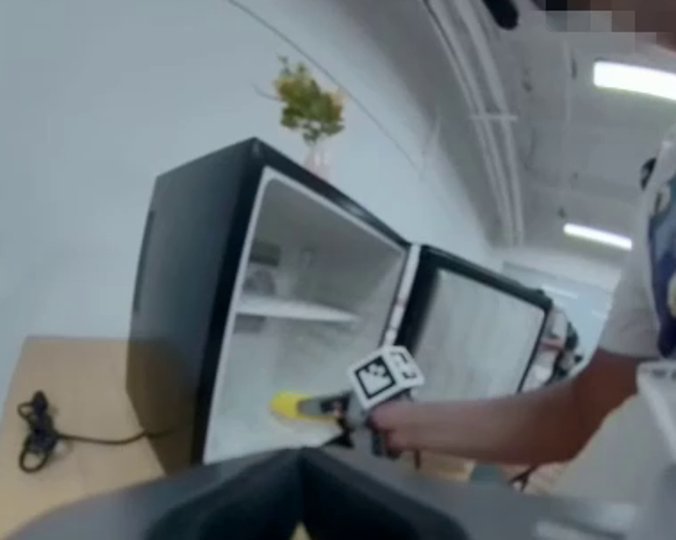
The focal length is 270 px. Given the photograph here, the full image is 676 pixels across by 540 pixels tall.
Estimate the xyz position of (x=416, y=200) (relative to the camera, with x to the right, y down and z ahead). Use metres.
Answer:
(0.676, -0.603, 2.328)

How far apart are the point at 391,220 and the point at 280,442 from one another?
1806mm

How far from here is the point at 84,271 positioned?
2.001ft

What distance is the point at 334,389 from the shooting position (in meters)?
0.582

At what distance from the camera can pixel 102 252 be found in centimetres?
65.1

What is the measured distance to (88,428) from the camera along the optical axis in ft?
0.979

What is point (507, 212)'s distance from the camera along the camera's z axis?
13.370ft

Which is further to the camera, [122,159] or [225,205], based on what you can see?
[122,159]

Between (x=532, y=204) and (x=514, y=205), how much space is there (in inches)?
61.52

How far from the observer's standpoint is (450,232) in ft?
10.412

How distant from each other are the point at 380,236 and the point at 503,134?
9.054 feet

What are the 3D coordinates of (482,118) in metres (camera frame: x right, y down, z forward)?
(1.291, -1.358, 2.203)

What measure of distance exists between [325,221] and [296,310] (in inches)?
5.71

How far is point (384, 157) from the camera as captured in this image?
1.841 meters

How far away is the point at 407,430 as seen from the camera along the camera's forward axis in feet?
1.074

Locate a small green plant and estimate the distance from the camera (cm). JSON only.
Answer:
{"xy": [305, 102], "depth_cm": 51.2}

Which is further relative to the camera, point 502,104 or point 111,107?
point 502,104

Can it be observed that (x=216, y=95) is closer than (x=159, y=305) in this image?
No
